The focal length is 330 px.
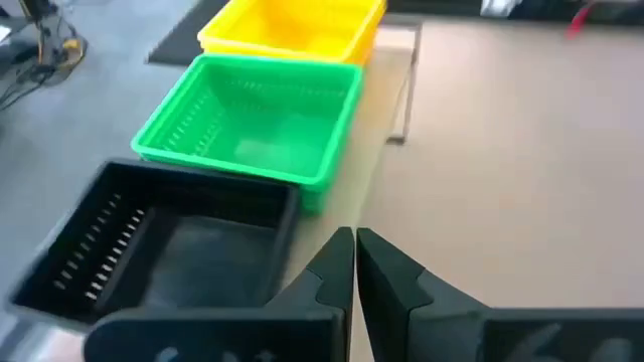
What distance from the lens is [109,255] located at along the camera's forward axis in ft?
0.883

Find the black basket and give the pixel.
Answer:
[161, 251]

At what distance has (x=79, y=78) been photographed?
2.167 m

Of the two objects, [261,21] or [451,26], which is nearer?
[261,21]

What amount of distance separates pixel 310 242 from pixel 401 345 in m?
0.209

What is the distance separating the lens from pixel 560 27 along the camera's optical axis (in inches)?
22.83

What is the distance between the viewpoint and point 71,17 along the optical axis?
2680 millimetres

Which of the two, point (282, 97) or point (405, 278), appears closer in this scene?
point (405, 278)

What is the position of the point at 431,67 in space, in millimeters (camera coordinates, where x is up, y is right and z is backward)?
(206, 188, -573)

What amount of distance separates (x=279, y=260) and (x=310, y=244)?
0.165 ft

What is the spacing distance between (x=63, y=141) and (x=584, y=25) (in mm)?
2329

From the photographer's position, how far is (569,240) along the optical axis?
377 mm

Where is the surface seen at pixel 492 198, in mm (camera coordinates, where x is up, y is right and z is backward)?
(-18, 217, -420)

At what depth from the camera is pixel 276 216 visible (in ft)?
0.848

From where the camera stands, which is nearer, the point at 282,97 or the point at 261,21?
the point at 282,97

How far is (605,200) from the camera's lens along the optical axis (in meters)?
0.396

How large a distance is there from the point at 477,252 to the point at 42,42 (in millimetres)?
3217

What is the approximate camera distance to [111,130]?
183.4cm
